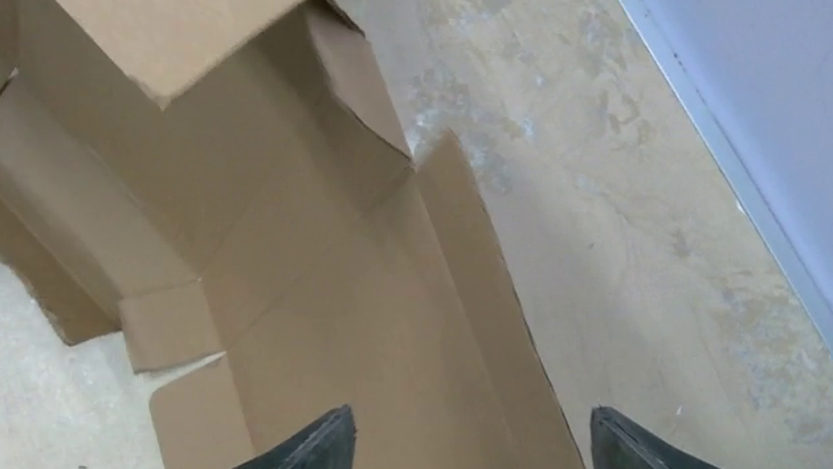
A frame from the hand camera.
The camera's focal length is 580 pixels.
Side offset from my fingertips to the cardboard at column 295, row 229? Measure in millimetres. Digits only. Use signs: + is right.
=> -95
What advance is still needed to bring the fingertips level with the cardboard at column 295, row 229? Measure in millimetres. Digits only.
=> 154
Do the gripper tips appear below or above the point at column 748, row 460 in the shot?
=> above
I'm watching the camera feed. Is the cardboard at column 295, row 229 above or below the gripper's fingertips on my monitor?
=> above
